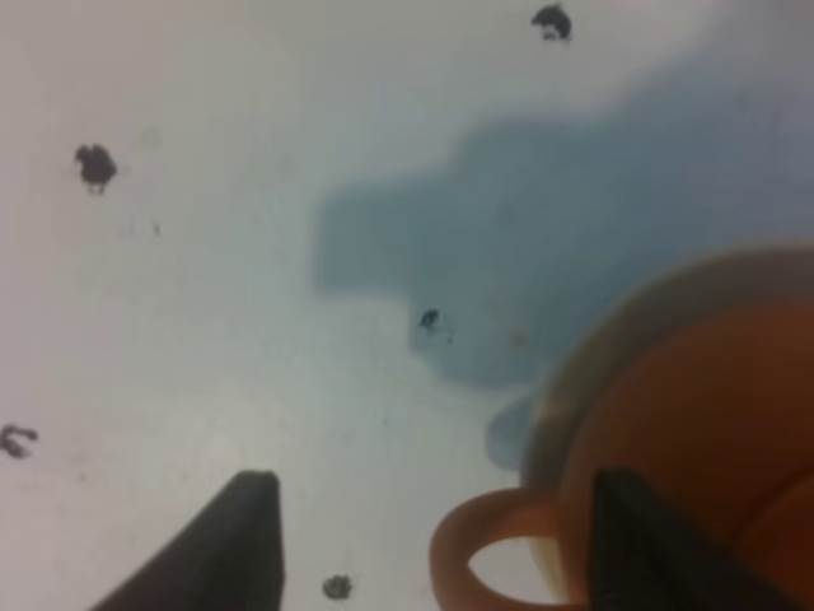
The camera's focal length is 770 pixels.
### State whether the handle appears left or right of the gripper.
right

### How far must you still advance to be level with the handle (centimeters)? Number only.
4.5

